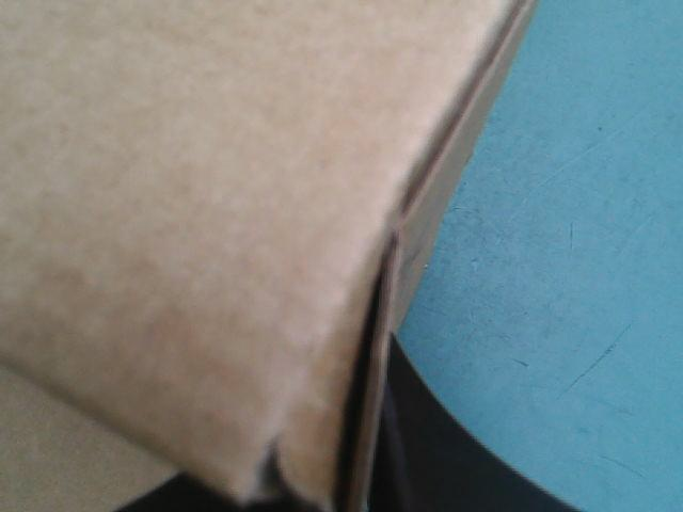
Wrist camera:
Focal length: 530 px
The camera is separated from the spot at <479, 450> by 75 millimetres.
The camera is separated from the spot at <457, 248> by 251 millimetres.
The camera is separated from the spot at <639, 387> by 231 millimetres.
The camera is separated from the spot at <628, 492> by 221 millimetres.
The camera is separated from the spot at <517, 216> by 253 millimetres.
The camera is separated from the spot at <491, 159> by 261 millimetres.
